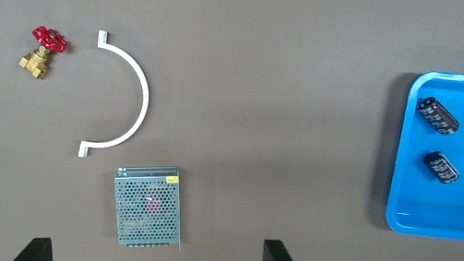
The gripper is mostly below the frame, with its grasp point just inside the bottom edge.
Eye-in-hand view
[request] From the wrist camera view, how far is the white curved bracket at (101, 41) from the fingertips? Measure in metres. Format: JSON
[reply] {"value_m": 0.431}
